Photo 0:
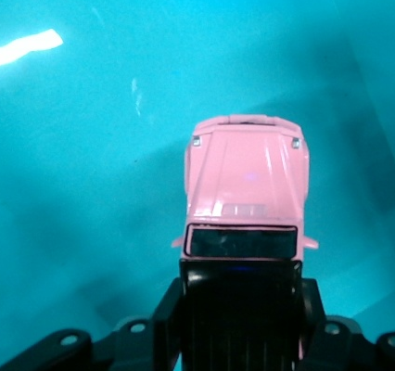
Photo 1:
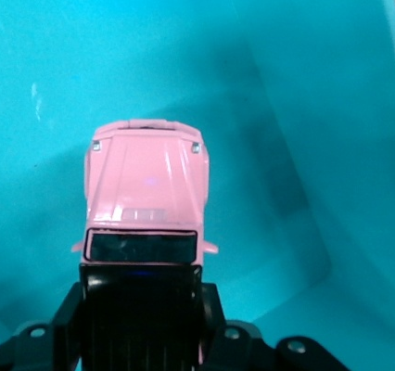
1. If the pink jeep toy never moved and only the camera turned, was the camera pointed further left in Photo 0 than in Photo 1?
yes
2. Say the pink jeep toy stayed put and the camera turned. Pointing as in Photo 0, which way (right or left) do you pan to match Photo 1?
right
